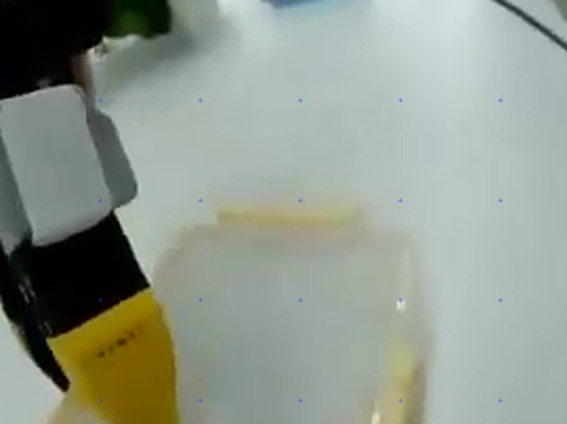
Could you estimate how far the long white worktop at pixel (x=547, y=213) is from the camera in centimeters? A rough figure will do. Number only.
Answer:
22
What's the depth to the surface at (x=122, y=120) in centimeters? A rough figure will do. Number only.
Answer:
51
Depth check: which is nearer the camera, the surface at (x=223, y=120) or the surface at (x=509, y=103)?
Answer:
surface at (x=509, y=103)
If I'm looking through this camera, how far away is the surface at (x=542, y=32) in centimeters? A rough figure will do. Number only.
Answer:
38
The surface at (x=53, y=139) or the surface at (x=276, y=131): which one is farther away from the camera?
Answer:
surface at (x=276, y=131)
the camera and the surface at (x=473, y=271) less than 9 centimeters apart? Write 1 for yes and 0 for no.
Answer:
0
